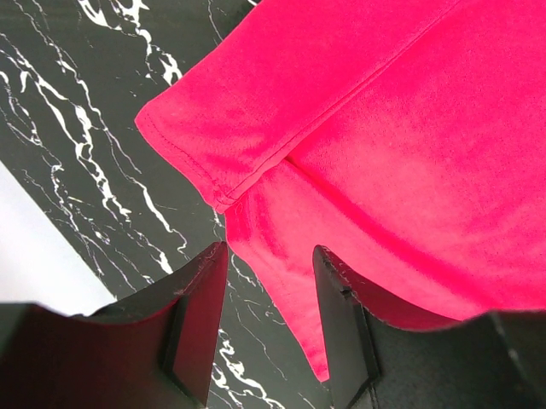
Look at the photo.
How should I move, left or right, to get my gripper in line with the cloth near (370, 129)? I'd say right.
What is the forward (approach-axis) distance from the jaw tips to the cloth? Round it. About 0.10 m.
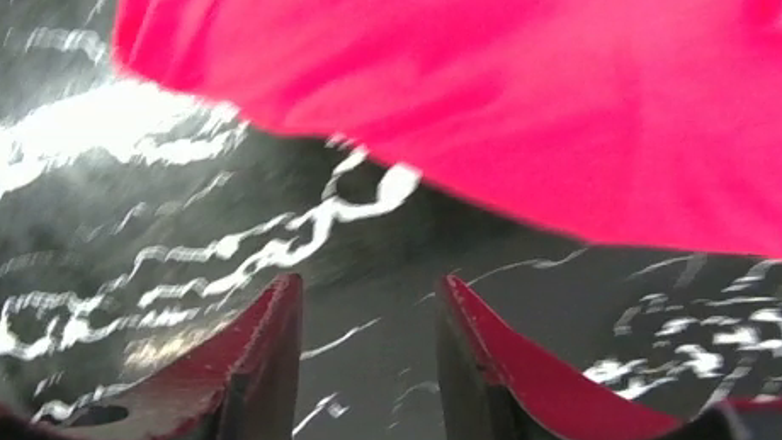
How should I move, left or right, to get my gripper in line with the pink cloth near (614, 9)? I'd say right.
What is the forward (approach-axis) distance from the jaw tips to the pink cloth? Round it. About 0.14 m.
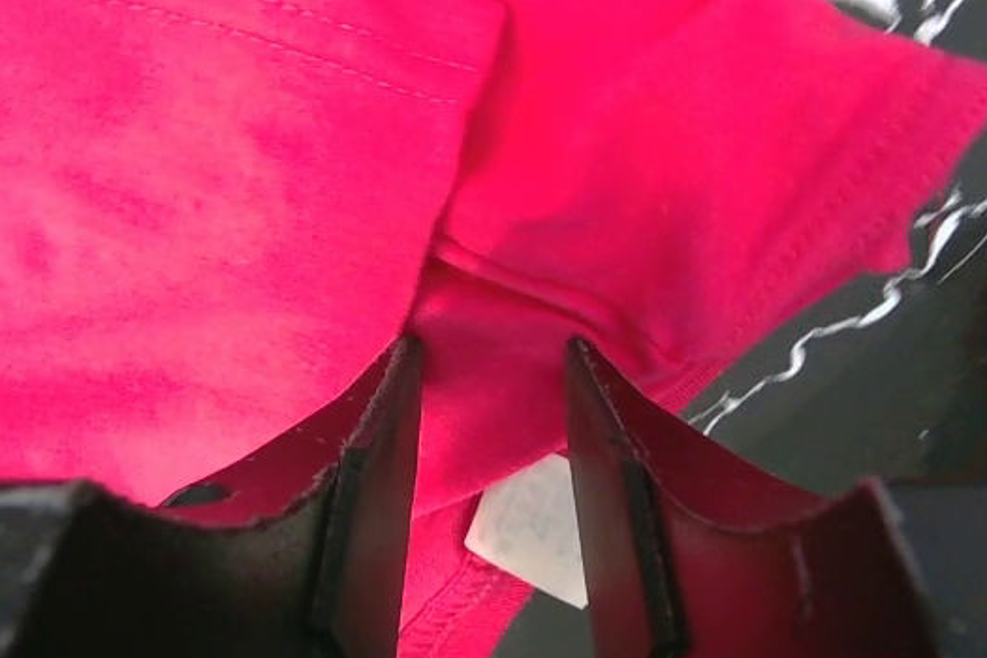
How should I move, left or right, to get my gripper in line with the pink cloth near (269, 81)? I'd say left.
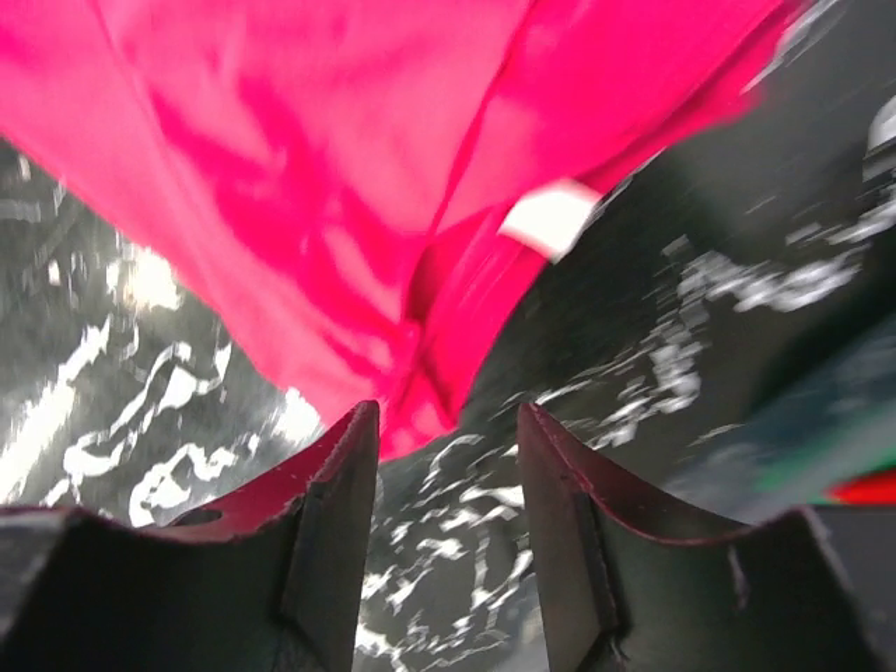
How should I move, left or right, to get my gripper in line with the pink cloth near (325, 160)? I'd say left.
